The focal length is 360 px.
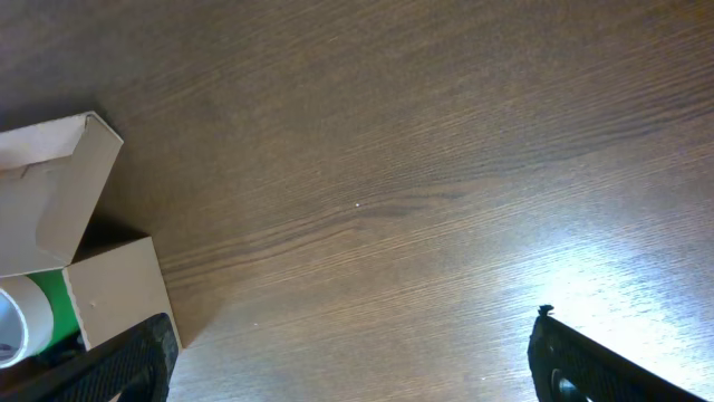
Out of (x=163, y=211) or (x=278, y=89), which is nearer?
(x=278, y=89)

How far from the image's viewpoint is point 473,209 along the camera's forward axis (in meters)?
0.33

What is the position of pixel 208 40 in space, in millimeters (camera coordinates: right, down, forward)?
(-137, -150, 339)

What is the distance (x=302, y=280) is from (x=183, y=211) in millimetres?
142

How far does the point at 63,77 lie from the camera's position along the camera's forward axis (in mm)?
366

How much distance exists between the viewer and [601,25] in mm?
291

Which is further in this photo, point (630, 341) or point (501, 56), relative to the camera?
point (630, 341)

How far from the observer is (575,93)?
30.2cm

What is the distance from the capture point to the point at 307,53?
32.8 cm

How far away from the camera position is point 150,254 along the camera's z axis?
1.229 feet

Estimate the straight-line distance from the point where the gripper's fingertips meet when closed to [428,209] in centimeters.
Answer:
25.1

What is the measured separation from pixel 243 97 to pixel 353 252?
181mm

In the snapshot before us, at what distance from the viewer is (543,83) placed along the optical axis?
304mm

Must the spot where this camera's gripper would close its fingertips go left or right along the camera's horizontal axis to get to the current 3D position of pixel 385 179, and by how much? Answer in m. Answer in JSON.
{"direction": "right", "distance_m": 0.030}

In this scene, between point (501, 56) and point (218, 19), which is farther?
point (218, 19)

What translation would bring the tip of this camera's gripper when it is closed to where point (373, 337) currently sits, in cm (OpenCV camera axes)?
(2.0, 10.4, 26.8)

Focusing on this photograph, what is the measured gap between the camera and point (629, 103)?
29.7 cm

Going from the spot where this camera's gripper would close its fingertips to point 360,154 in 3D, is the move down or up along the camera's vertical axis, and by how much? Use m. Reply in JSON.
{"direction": "up", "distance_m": 0.076}

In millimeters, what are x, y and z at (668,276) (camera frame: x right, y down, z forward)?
(277, 67, 315)

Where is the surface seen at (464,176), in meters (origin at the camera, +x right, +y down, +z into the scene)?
(0.100, -0.020, 0.326)

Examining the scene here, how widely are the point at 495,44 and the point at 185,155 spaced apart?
0.31 m

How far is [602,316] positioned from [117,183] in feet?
1.62

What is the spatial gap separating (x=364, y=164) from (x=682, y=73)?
26.8 cm

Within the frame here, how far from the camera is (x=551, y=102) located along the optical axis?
0.31 m

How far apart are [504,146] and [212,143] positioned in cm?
27.4
